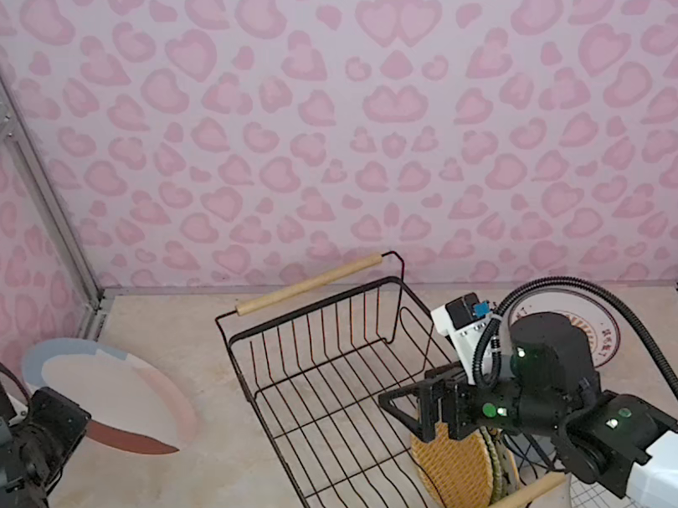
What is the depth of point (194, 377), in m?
1.096
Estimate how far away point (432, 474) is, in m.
0.945
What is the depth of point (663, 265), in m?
1.235
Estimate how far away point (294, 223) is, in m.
1.150
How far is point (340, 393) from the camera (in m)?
1.050
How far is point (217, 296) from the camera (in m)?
1.225
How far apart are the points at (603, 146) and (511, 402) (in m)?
0.604
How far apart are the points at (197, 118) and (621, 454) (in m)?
0.799
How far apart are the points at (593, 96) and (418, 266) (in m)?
0.424
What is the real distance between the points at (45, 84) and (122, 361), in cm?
43.3
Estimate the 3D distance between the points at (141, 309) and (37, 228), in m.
0.229
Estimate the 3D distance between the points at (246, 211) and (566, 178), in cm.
56.4
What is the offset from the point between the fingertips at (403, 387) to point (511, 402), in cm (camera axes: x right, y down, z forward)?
10.2, 0.7, -10.2
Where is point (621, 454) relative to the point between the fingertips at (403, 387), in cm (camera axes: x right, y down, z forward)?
16.9, 4.0, -21.3
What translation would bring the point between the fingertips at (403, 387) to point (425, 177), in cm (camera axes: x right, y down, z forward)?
6.2, -33.8, 33.9
